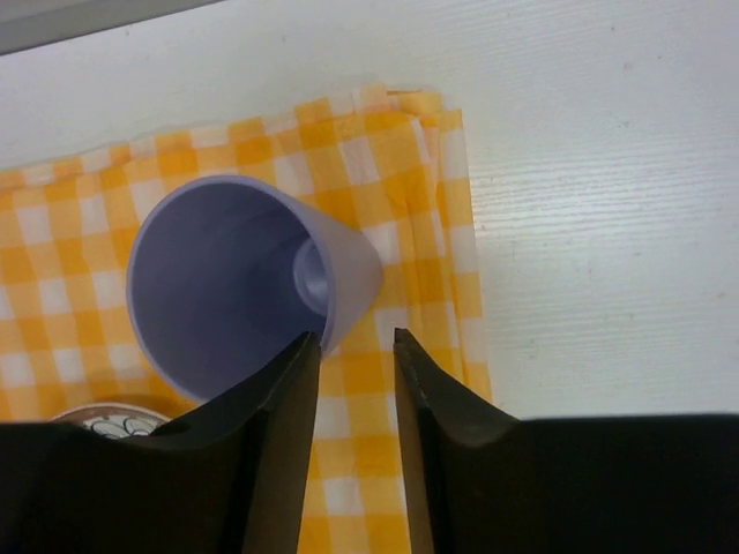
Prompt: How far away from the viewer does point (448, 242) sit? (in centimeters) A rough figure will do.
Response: Looks like 26 cm.

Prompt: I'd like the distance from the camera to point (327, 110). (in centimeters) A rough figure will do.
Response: It's 27 cm away.

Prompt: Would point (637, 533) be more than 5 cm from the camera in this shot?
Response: No.

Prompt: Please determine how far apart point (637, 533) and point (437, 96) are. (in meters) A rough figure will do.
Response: Best guess: 0.26 m.

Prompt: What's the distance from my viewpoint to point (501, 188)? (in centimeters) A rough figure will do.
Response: Estimated at 27 cm.

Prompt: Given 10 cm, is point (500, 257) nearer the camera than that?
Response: No.

